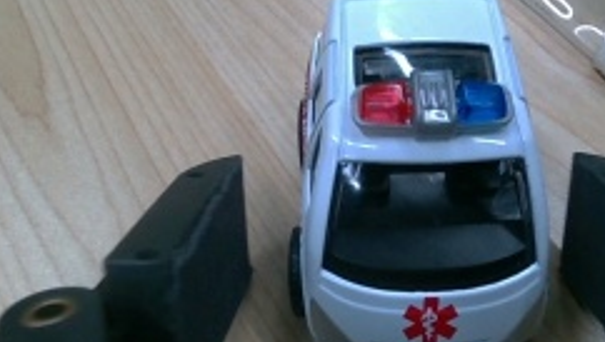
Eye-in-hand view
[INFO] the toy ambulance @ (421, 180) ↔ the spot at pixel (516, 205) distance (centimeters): 2
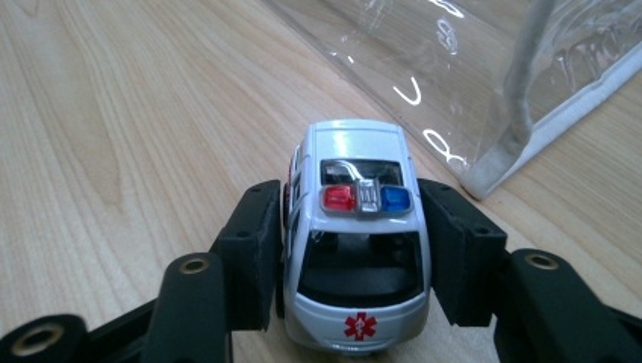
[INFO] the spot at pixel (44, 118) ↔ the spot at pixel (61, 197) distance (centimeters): 5
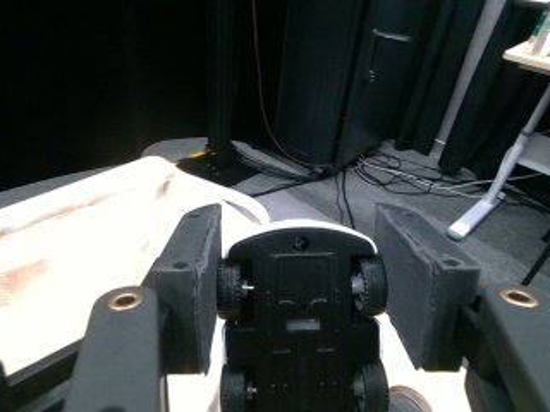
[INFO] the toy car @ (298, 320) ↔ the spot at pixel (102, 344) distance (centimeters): 5
